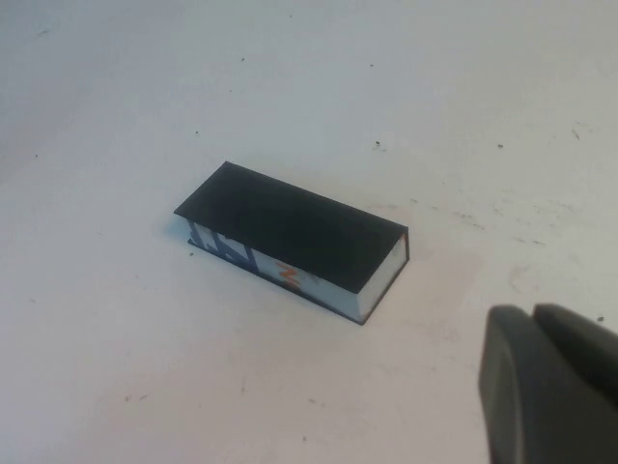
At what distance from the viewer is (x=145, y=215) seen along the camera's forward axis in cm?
53.7

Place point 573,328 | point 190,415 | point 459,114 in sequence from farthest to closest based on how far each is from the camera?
point 459,114
point 190,415
point 573,328

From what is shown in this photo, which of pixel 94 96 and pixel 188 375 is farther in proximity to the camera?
pixel 94 96

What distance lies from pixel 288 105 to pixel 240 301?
0.825ft

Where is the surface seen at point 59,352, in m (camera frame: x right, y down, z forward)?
(-0.187, 0.082, 0.447)

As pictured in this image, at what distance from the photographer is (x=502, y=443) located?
4.20 inches

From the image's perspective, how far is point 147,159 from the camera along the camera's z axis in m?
0.59

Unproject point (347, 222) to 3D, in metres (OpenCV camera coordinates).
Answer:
(0.029, -0.016, 0.426)

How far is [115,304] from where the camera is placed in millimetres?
467

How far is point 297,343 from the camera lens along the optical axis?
406 millimetres

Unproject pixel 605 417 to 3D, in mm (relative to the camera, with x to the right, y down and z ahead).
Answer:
(39, 23, 78)

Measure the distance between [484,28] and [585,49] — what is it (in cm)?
10.7

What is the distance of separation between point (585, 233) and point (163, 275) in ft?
1.06

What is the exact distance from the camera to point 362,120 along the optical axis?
568 millimetres

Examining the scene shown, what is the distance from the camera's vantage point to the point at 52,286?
19.47 inches

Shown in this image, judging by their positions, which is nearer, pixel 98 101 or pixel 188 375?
pixel 188 375

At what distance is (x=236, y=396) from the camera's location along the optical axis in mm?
390

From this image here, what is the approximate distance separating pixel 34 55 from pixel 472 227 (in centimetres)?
62.8

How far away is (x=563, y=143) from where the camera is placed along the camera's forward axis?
496 millimetres

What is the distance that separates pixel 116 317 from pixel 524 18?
20.00 inches

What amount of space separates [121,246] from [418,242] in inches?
10.01

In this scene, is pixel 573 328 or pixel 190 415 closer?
pixel 573 328

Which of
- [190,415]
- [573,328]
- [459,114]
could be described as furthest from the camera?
[459,114]
